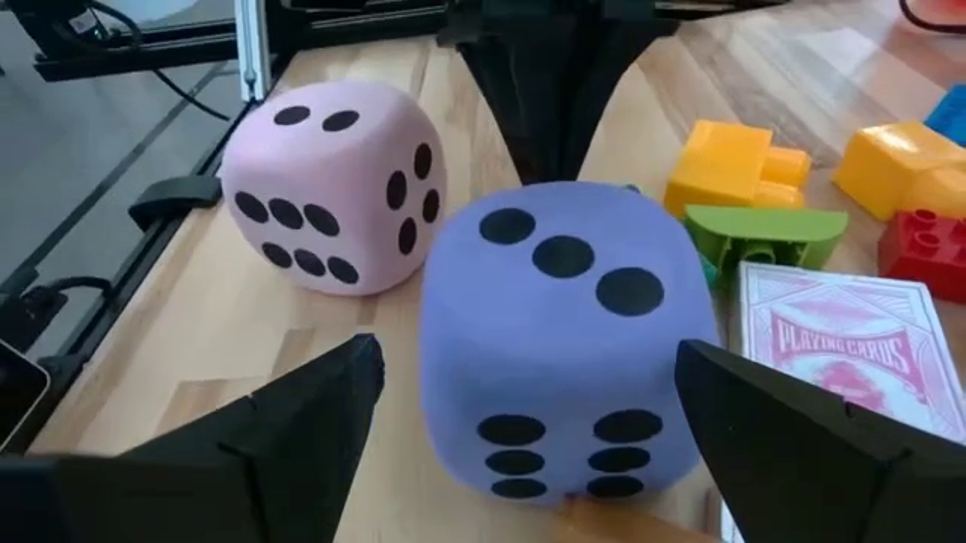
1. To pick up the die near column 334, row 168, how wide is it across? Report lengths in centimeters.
10.2
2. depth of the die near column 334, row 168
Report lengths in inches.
7.6
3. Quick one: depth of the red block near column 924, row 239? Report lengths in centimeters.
20.3
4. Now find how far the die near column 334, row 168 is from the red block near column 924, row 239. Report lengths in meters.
0.245
